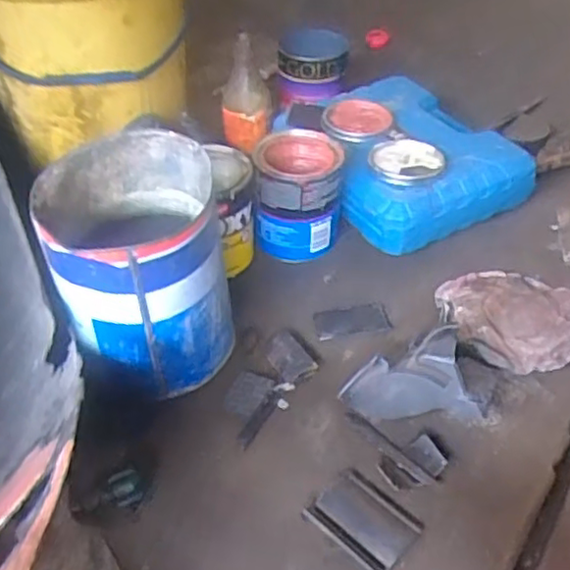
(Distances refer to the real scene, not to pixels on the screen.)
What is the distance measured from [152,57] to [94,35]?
8.1 centimetres

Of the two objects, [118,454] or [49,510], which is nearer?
[49,510]

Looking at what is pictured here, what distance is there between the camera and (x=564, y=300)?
0.712 m

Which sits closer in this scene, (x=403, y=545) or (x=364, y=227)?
(x=403, y=545)

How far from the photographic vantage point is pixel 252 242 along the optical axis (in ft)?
2.485

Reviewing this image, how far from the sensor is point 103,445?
1.990 ft

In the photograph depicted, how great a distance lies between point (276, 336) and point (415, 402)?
0.166m

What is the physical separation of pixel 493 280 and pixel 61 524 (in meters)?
0.504

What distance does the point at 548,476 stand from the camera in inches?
23.08

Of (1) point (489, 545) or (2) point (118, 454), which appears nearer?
(1) point (489, 545)

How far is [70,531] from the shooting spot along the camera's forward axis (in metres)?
0.531

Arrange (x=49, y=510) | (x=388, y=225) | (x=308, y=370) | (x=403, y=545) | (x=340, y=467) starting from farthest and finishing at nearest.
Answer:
(x=388, y=225)
(x=308, y=370)
(x=340, y=467)
(x=403, y=545)
(x=49, y=510)

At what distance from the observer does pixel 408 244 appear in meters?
0.762

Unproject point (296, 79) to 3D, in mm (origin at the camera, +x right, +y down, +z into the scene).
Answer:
(16, -286, 924)

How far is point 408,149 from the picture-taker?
2.650ft

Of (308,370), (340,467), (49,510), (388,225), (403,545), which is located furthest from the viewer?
(388,225)

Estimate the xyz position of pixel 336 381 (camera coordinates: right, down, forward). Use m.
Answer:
(0.051, 0.094, 0.648)

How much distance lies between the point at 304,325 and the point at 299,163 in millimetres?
208

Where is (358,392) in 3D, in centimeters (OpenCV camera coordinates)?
(6.9, 10.1, 62.2)

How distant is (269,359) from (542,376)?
26.7 centimetres

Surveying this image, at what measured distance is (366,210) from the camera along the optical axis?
0.752 meters

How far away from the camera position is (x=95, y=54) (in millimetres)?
768

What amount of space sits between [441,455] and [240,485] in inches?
6.96
